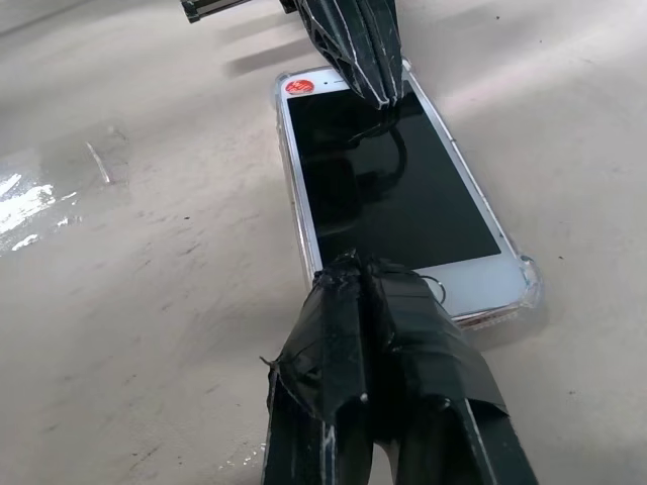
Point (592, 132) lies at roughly 5.6 in from the camera.
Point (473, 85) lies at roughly 6.4 in from the camera.
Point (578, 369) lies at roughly 3.8 in from the camera.
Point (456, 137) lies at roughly 5.8 in from the camera.
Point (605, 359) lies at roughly 3.9 in from the camera.
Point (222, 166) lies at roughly 6.3 in from the camera.
